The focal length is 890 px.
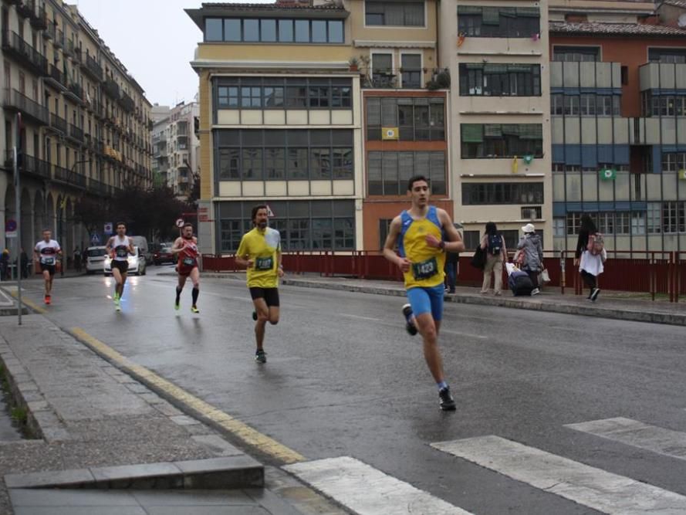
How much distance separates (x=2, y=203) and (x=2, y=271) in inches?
143

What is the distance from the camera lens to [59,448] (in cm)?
559

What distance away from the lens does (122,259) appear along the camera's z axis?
1948 centimetres

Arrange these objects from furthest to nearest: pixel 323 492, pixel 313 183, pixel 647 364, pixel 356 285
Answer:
pixel 313 183 > pixel 356 285 > pixel 647 364 > pixel 323 492

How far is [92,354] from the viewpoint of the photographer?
10634mm

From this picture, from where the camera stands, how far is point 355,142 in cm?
5206

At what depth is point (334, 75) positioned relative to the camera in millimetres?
51347

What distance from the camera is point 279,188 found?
168 ft

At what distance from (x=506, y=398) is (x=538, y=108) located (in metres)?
48.3

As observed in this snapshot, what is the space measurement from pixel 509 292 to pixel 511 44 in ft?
115

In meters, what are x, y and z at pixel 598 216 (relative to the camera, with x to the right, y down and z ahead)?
(15.54, -2.49, 54.10)

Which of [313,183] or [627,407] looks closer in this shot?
[627,407]

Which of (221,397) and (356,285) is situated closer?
(221,397)

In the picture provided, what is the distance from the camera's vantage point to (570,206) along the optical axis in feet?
178

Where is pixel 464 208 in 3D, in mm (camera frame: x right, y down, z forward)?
(7198, -2889, 52866)

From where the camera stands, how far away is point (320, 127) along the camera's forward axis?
169ft

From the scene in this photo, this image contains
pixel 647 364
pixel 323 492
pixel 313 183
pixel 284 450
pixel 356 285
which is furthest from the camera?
pixel 313 183

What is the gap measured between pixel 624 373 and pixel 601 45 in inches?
2007

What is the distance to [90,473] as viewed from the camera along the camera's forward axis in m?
4.97

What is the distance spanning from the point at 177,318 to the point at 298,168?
3595 cm

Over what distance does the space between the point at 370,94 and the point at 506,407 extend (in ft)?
152

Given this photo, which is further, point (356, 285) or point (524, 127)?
point (524, 127)

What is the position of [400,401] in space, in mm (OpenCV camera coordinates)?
(492, 1236, 7665)
